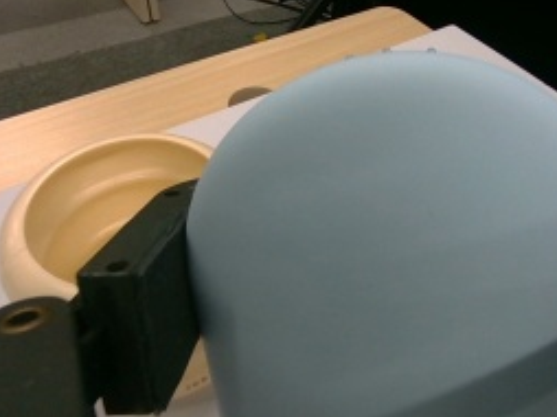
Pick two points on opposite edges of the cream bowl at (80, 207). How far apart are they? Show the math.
Real size ≈ 8.7 cm
Edge pixels: (3, 284), (160, 134)
Size in the image = √((160 − 3)² + (284 − 134)²) = 217 px
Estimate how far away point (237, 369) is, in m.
0.082
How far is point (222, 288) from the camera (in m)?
0.078
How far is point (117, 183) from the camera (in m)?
0.235
